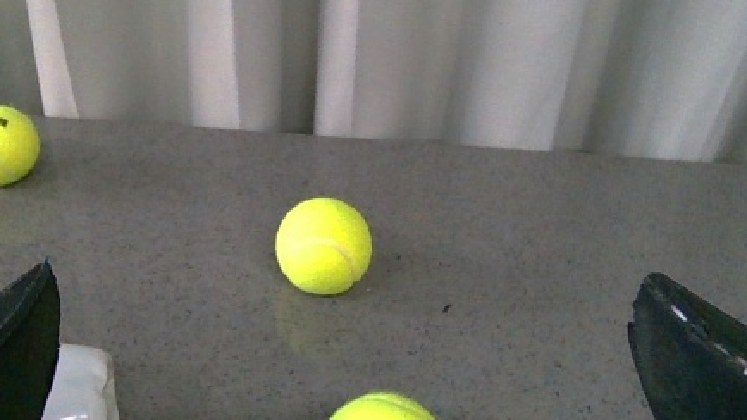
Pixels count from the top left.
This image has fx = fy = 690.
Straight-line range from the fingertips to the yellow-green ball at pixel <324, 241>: 35.6 cm.
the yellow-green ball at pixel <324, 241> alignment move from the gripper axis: 2.2 cm to the right and 21.8 cm down.
